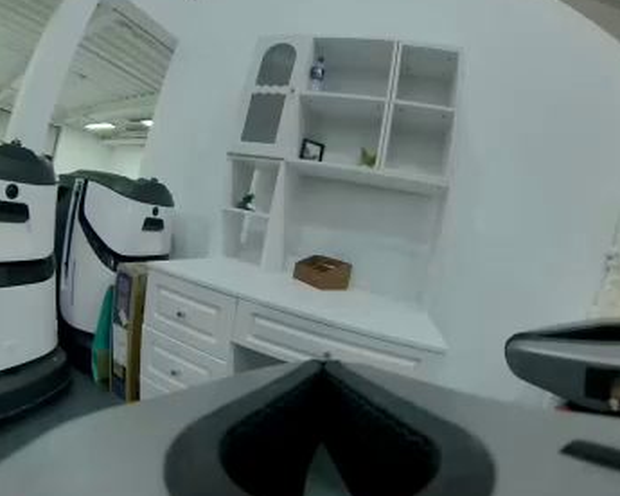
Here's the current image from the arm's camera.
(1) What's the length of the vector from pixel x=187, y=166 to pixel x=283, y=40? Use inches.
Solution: Straight line: 40.1 in.
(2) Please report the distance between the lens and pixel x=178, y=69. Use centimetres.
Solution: I'd estimate 177.7 cm.
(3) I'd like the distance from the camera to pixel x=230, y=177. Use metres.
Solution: Pixel x=230, y=177 sits about 1.227 m away.
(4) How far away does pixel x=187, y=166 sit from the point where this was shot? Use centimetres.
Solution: Approximately 169.9 cm.
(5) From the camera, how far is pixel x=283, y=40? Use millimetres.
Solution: It's about 1113 mm away.
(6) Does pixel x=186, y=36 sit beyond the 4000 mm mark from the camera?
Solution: no
